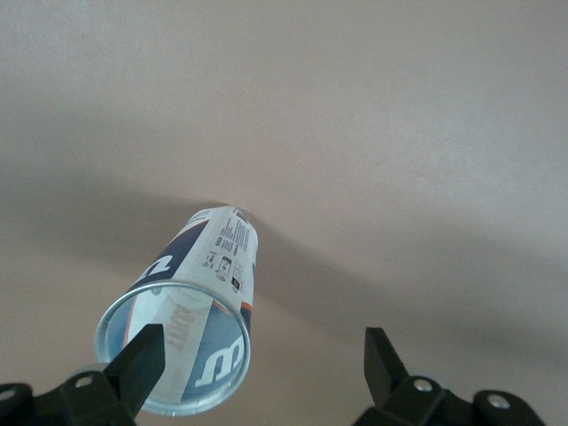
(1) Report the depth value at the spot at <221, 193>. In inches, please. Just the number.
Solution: 14.2
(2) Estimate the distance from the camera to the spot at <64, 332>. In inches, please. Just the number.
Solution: 15.2
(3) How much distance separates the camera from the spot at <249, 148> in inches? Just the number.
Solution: 13.8
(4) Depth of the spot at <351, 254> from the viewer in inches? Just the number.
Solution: 15.2
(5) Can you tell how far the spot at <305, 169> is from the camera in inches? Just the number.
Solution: 14.2
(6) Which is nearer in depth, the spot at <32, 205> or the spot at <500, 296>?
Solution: spot at <32, 205>
